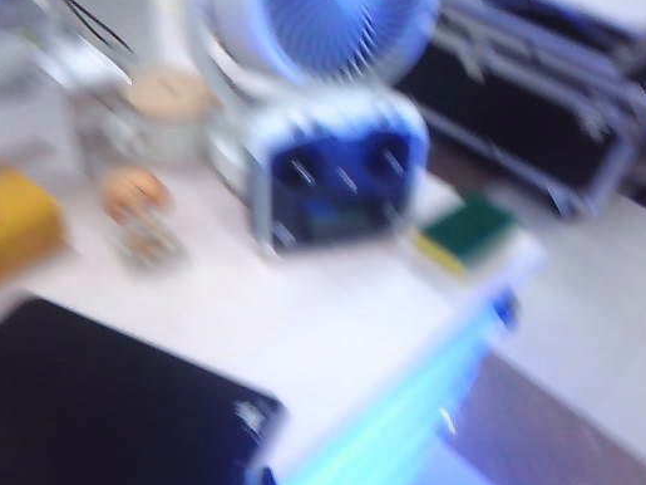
**Question:** Please give distance of the surface at (339, 3) from the sponge at pixel (467, 228).
**Answer:** 0.261m

**Question:** Based on this photo, what's the distance between the surface at (330, 60) and the surface at (390, 5)?
**Answer:** 0.075m

**Question:** Work out how far the sponge at pixel (467, 228) is from the camera's viewpoint.
**Answer:** 0.608m

**Question:** From where the camera sits, does the surface at (562, 40) lie nearer than the surface at (339, 3)?
**Answer:** No

**Question:** How far is the surface at (514, 363) from me, looking through this camera?
**Answer:** 1.464m

